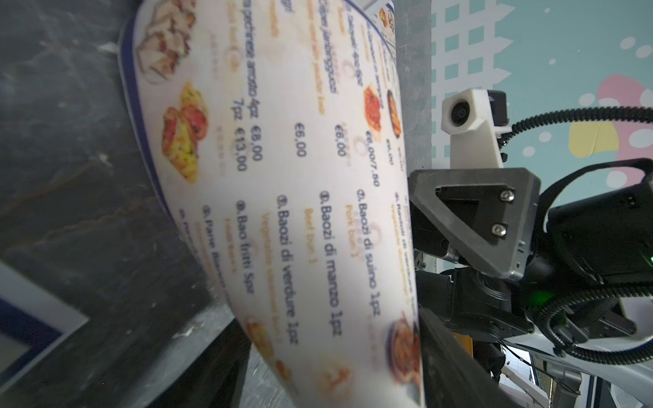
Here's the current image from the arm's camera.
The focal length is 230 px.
[request] How far must I translate sideways so my jaws align with the menu at column 262, row 85 in cm?
[reply] left by 1.8 cm
[request] What forward advance puts the fingertips level with the menu at column 262, row 85 in cm?
[reply] 0.5 cm
[request] In the robot's wrist image, does the tool tip move up or down to aim at the menu at column 262, row 85?
[reply] up
